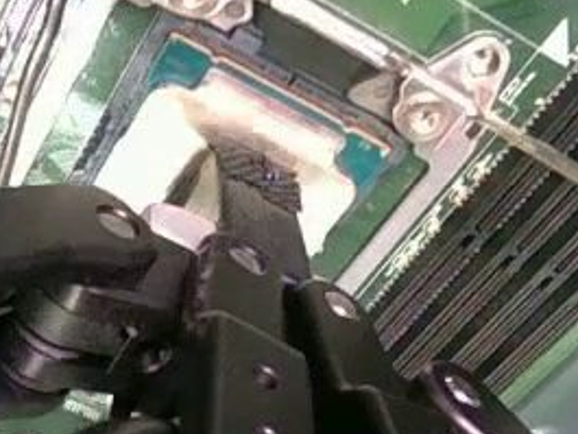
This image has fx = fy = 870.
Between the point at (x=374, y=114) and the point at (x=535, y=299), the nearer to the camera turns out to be the point at (x=374, y=114).
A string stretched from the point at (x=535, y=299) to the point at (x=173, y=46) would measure 9.4cm.
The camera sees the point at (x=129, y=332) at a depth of 10.8cm.
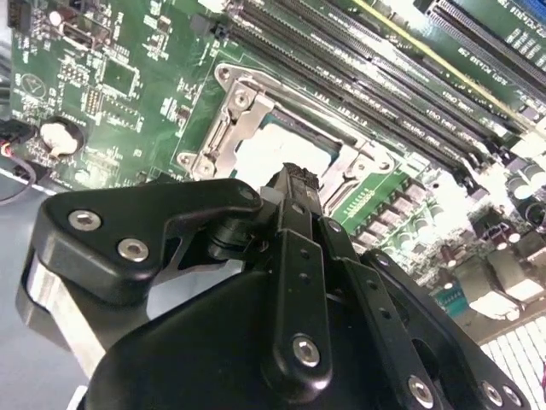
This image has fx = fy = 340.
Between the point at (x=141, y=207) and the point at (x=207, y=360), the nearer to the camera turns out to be the point at (x=207, y=360).
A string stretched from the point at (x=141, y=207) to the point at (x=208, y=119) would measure 10.3cm.
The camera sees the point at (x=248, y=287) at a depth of 8.1cm.
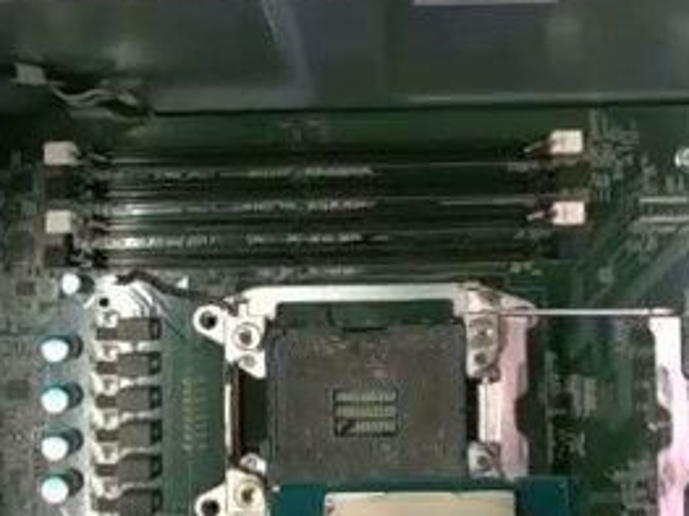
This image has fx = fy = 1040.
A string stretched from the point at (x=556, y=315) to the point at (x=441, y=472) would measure 5.8cm.
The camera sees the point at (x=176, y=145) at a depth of 31.8cm.
